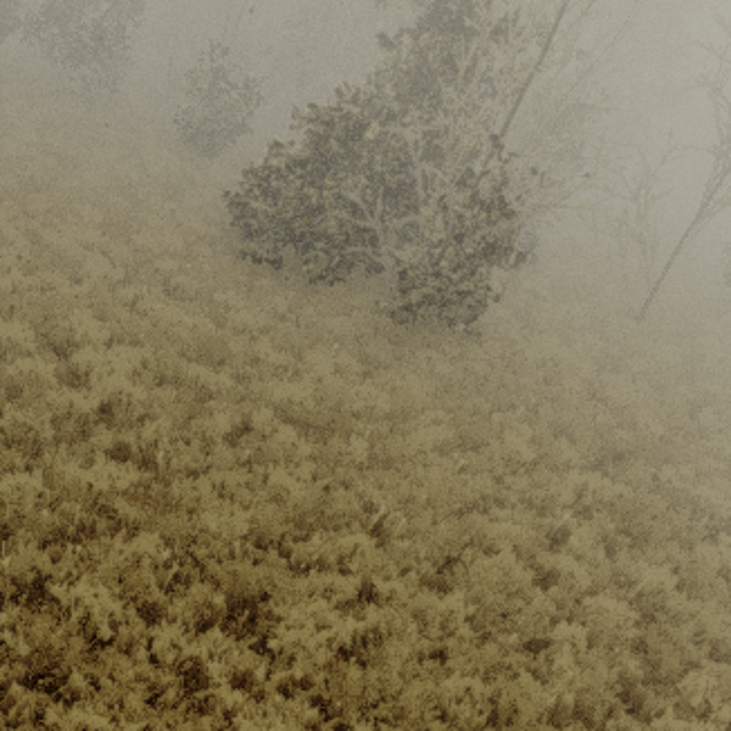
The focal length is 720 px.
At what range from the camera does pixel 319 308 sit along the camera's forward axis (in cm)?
1460

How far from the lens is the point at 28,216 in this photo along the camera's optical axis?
1487 cm

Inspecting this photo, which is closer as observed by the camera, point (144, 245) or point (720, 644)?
point (720, 644)

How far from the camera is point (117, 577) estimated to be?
19.1 feet

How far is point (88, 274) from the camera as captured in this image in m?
12.6

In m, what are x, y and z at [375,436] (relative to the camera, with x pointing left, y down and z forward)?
(-0.10, 1.07, 10.57)

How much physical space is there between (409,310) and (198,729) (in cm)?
1083

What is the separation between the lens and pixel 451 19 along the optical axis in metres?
15.8

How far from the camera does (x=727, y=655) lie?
8458 millimetres

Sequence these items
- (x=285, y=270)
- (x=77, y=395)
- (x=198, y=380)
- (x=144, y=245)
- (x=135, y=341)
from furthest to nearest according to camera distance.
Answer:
(x=285, y=270), (x=144, y=245), (x=135, y=341), (x=198, y=380), (x=77, y=395)

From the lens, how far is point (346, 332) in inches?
557

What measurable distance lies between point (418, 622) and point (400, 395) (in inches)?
197

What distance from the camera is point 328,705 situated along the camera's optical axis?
5650 mm

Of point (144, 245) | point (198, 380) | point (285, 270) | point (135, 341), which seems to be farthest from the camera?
point (285, 270)

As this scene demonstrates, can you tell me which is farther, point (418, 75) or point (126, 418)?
point (418, 75)

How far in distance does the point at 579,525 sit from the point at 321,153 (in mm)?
9323

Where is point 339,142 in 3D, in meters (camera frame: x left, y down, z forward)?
(0.64, -4.23, 15.15)

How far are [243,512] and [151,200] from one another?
13.0m

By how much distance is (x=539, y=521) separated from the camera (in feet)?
30.6

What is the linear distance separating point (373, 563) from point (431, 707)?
1866 millimetres

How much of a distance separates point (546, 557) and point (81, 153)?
16.5 m

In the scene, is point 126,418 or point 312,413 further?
point 312,413

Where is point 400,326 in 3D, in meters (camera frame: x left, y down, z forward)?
(-0.57, -0.65, 14.35)
